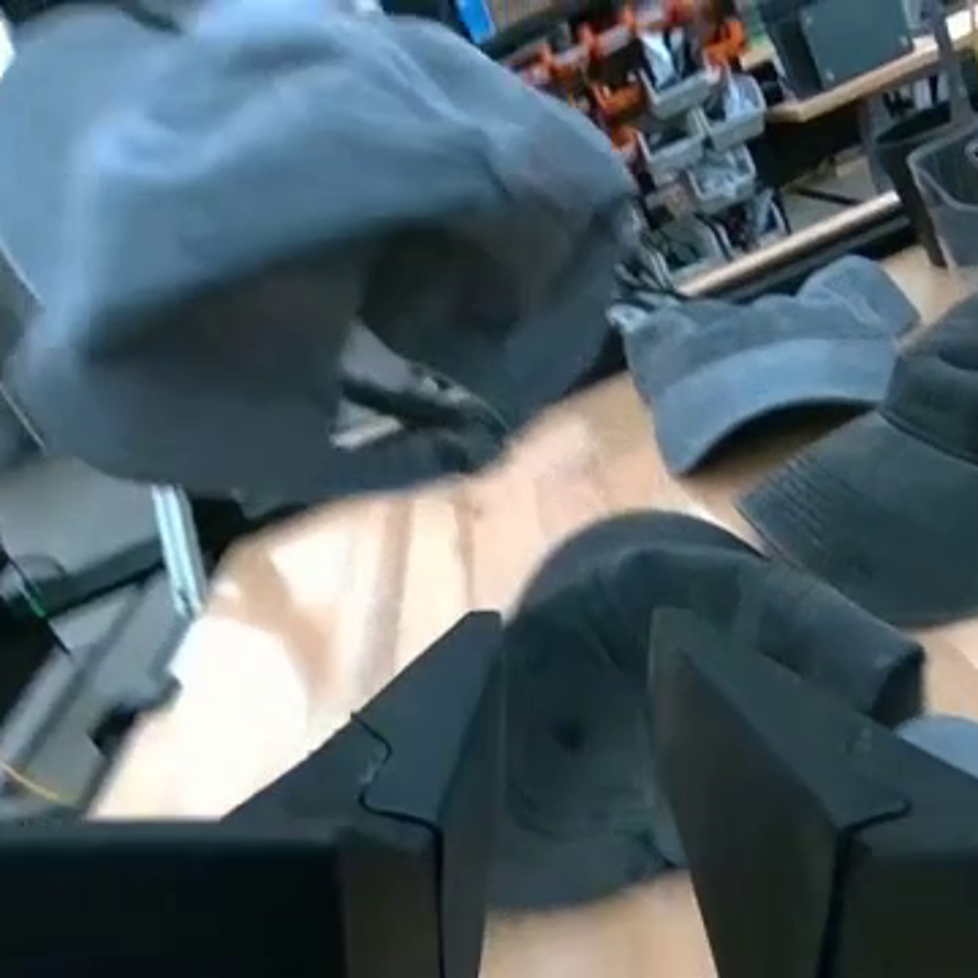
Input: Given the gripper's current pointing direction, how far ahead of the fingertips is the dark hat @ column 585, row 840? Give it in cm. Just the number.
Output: 13.4
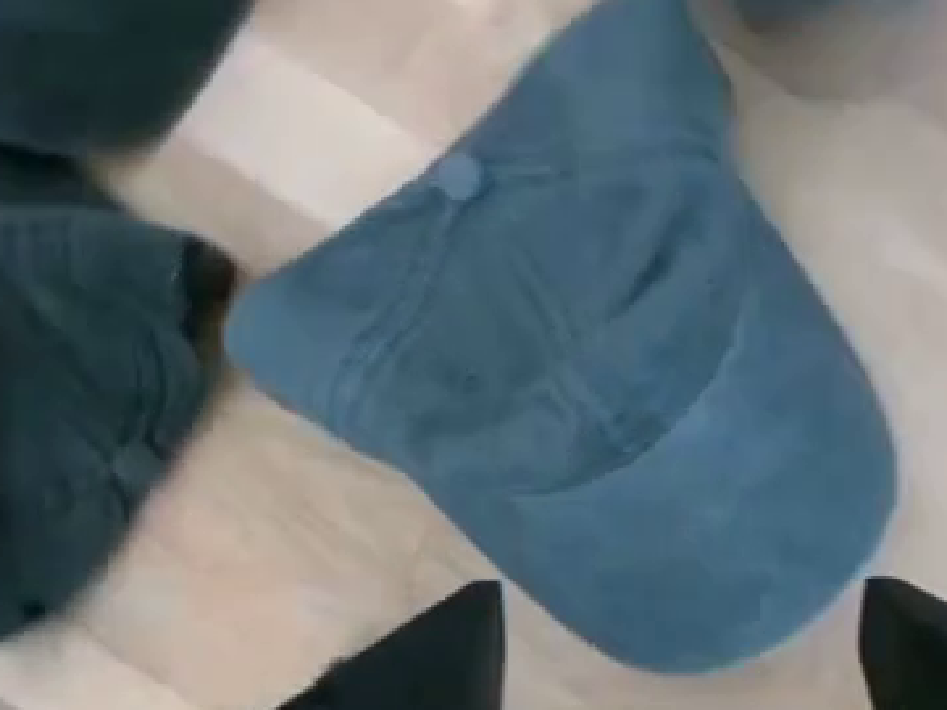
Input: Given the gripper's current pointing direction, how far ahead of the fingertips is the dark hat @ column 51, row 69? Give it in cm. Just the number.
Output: 23.8
